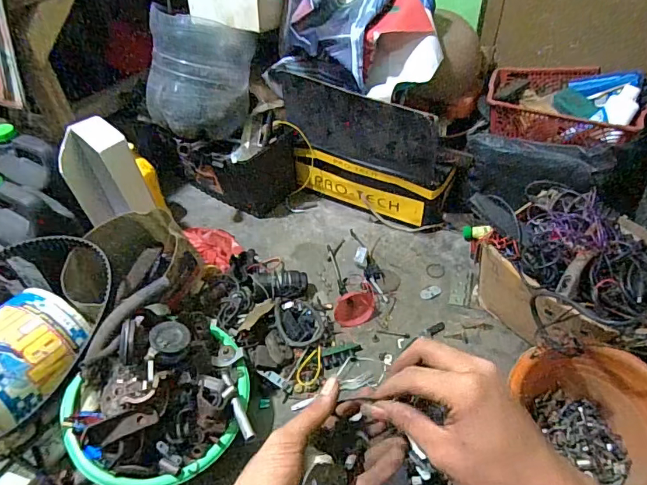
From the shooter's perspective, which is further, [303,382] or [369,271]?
[369,271]

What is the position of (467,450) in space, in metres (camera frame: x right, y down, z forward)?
(0.094, 0.136, 0.290)

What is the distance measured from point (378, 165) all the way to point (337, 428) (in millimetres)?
813

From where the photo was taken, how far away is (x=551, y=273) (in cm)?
73.8

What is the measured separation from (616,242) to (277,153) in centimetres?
81.4

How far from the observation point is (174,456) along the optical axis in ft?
2.27

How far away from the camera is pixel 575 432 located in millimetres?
708

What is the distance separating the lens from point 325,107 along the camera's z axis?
1.07 m

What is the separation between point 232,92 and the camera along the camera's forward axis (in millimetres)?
1099

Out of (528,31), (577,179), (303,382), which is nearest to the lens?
(303,382)

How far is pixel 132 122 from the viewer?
1.17 meters

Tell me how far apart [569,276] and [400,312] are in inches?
14.15

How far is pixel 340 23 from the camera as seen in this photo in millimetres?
951

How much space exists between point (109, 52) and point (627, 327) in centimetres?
117.5

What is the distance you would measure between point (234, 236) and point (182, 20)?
19.70 inches

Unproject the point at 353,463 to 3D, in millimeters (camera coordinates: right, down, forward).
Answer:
(23, 169, 346)

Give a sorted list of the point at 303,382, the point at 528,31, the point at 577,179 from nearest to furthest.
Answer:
the point at 303,382, the point at 577,179, the point at 528,31

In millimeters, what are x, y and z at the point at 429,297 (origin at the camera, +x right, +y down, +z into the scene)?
(237, 123, 999)

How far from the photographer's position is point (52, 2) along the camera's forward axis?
0.92 m

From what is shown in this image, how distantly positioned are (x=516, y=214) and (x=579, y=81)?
0.48 meters

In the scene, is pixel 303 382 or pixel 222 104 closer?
pixel 303 382

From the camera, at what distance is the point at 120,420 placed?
66.6 centimetres

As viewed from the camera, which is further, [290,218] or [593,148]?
[290,218]
